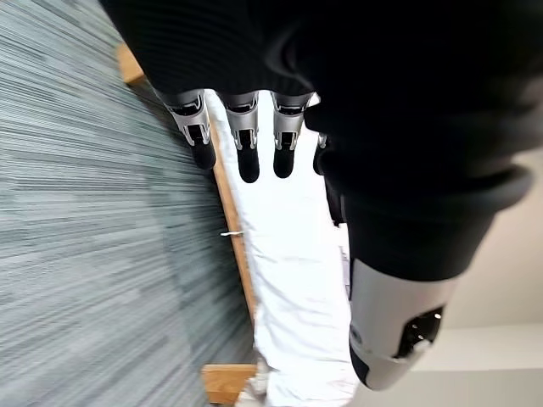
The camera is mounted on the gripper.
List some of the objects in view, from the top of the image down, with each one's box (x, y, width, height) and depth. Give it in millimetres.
1. wooden bed frame: [117, 44, 139, 360]; 947 mm
2. white bed sheet: [206, 92, 152, 315]; 812 mm

